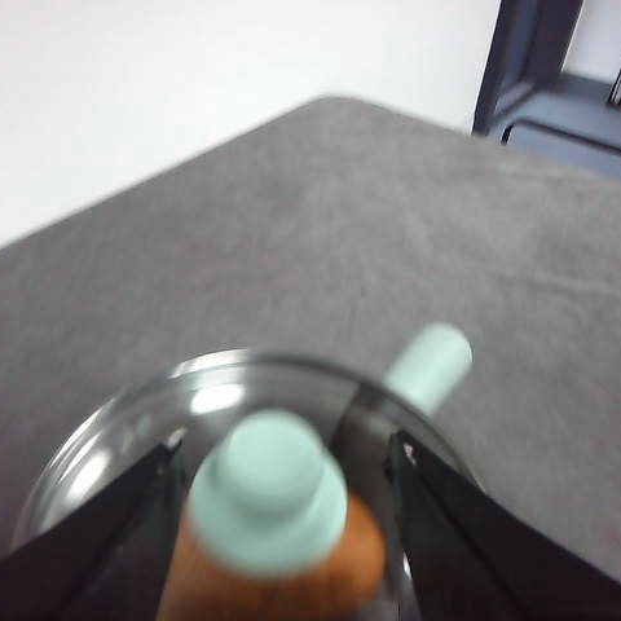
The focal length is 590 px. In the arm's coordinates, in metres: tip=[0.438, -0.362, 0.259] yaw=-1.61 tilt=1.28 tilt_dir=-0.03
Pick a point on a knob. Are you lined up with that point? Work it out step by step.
Knob: at (267, 498)
Spot straight below the gripper: (290, 572)
Gap right in the image ≈ -0.006 m
Gap up in the image ≈ 0.011 m
Image right, in the arm's axes = (cos(yaw), sin(yaw)) = (cos(-1.61), sin(-1.61)) = (-0.039, -0.999)
Image up, in the arm's axes = (-sin(yaw), cos(yaw)) = (0.999, -0.039)
Move = gap right * image right + gap up * image up = -0.006 * (-0.039, -0.999) + 0.011 * (0.999, -0.039) = (0.011, 0.006) m
New position = tip + move = (0.438, -0.362) + (0.011, 0.006) = (0.449, -0.356) m
Distance to move = sqrt(0.011^2 + 0.006^2) = 0.013 m
Lined up (within 0.02 m)? 0.013 < 0.02, so yes
